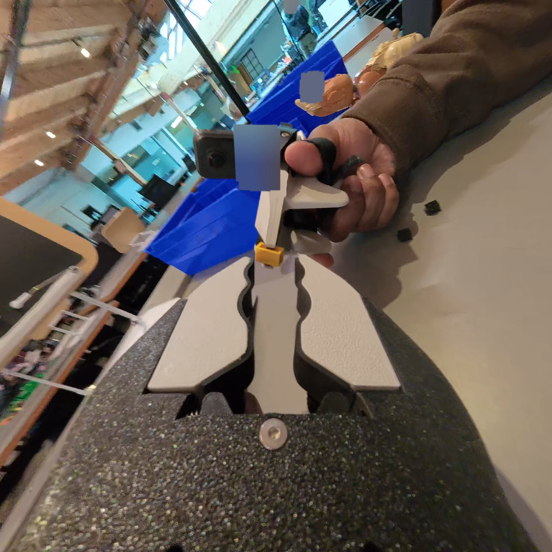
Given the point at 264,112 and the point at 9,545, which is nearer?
the point at 9,545

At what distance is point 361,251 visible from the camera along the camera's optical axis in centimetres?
24.1

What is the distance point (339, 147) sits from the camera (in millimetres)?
194

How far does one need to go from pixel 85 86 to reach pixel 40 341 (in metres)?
6.180

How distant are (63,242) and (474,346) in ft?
2.006

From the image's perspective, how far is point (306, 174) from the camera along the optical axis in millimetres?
166

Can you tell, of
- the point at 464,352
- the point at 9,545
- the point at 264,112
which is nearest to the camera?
the point at 464,352

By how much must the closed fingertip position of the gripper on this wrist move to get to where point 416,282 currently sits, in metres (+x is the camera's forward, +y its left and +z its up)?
(0.039, -0.112, -0.015)

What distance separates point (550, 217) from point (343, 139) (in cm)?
15.2

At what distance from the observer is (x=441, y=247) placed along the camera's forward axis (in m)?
0.189

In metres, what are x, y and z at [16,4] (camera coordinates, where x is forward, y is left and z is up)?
(2.588, 2.902, 3.031)

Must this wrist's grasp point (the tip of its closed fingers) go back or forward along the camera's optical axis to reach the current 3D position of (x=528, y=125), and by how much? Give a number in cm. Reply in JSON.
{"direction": "forward", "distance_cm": 6.3}

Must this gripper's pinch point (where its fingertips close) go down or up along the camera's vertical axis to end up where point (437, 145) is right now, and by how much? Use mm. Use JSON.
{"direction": "up", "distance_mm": 126}

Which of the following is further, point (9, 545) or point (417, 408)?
point (9, 545)

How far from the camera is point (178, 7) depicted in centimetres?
111.7

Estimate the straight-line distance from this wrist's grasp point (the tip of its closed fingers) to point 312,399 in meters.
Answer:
0.112

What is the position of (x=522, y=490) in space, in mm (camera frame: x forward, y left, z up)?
(98, -104, -91)

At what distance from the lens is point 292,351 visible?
0.216 m

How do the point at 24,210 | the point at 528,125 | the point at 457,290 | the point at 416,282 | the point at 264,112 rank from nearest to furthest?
1. the point at 457,290
2. the point at 416,282
3. the point at 528,125
4. the point at 24,210
5. the point at 264,112

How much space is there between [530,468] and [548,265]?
0.111 meters

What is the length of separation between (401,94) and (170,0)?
1564mm

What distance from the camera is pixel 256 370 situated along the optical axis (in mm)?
228

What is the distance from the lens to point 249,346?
0.243ft

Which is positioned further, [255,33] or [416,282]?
[255,33]

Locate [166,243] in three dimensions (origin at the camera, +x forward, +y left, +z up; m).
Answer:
(0.427, 0.202, 0.059)

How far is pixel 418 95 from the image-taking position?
0.208 metres

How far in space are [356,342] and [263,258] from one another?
82 millimetres
